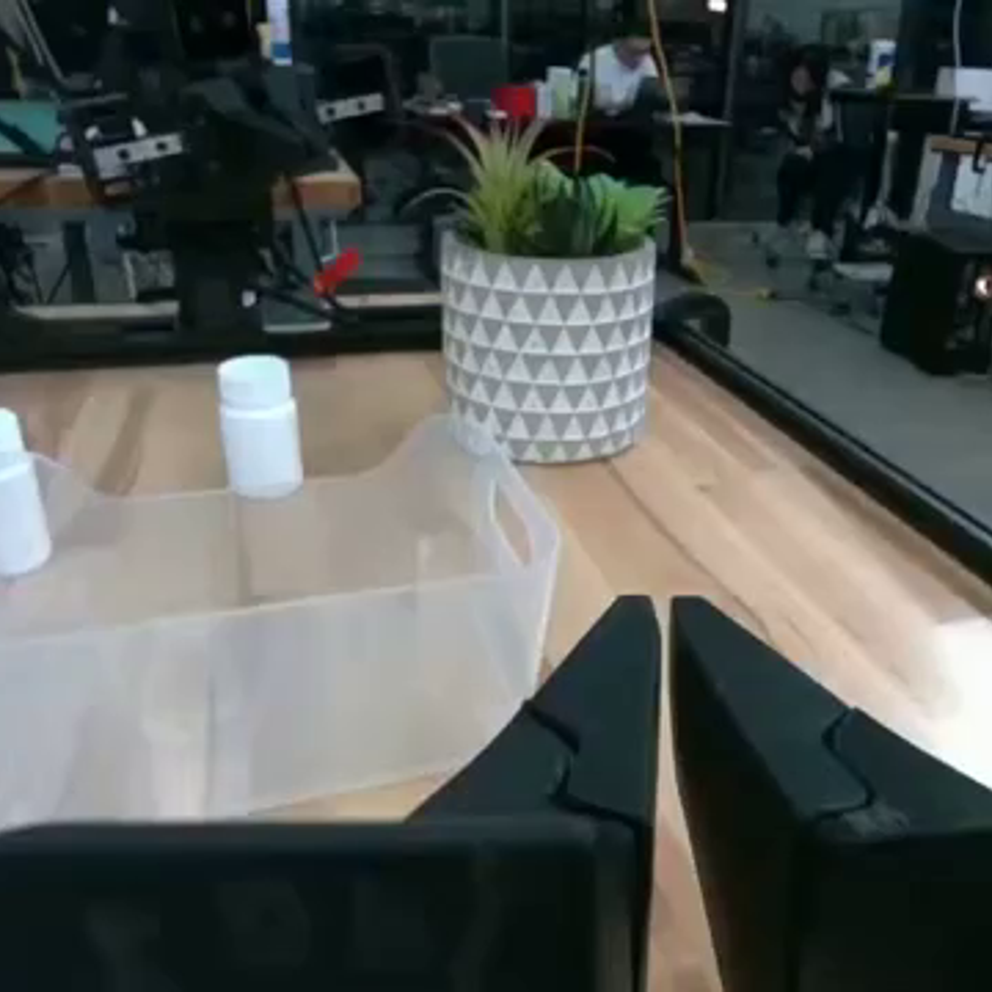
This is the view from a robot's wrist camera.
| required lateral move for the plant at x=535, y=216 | left |
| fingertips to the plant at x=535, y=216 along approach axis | 43cm |
